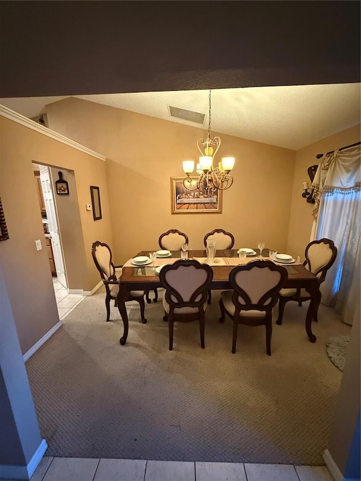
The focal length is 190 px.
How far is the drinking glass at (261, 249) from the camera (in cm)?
262.9
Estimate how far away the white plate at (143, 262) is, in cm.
248.2
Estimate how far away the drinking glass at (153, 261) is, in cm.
269.2
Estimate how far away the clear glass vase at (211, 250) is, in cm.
252.5
